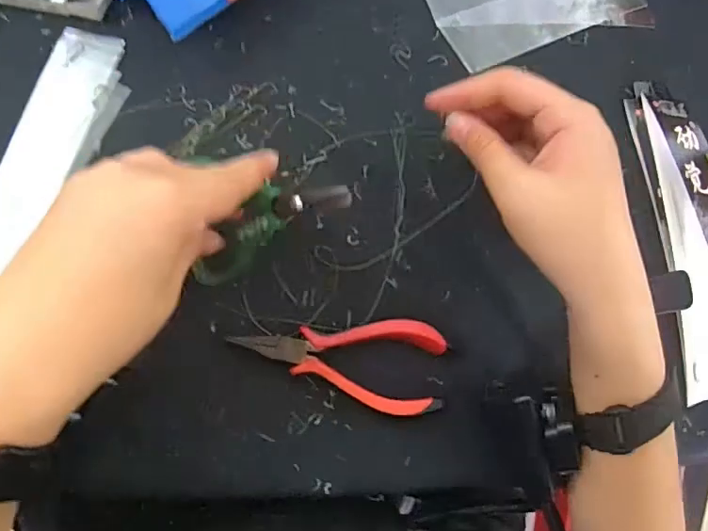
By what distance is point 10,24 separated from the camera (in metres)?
0.294

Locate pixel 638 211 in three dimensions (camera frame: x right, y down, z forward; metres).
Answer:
(0.193, -0.040, 0.355)

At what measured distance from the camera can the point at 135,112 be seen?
0.299m

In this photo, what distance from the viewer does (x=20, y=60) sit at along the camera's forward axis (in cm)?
29.0

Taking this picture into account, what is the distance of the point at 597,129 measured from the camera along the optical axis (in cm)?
26.1

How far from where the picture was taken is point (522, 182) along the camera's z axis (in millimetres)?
263

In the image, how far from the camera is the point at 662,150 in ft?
1.157

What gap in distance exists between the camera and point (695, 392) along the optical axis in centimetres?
34.0

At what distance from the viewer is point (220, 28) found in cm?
31.8

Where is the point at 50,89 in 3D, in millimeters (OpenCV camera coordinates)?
(-167, -107, 290)

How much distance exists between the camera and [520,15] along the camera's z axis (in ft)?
1.175

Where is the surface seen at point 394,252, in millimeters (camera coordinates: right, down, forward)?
(22, -7, 317)
